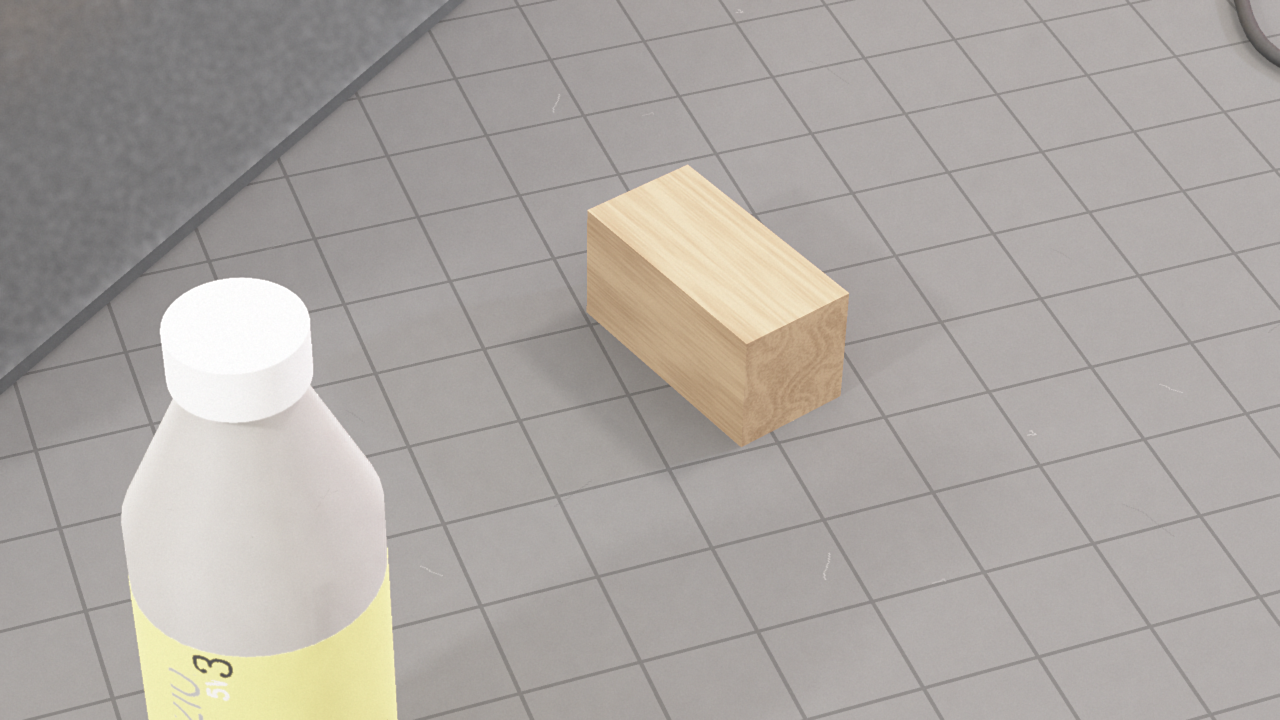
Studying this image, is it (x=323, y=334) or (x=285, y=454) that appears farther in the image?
(x=323, y=334)

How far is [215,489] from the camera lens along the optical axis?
0.590 metres

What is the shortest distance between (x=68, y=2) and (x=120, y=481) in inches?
5.82

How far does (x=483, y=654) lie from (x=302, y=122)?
0.748ft

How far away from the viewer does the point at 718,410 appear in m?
0.809

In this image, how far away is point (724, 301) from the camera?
0.795 meters

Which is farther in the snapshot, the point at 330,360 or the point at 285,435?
the point at 330,360

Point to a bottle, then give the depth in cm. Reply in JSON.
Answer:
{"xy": [256, 527], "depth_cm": 59.2}

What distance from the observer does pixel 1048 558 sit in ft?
2.546

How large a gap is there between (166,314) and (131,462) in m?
0.220

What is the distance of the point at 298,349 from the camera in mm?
579

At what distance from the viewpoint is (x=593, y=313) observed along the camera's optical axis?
0.847 m

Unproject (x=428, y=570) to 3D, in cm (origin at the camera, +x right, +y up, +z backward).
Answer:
(-5.6, -5.6, -76.9)

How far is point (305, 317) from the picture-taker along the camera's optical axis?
23.07 inches

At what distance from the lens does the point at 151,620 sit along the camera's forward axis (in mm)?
614

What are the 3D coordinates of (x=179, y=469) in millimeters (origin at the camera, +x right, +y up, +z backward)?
(-95, -23, -593)

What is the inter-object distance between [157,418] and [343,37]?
0.148 m

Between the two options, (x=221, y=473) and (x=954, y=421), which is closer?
(x=221, y=473)
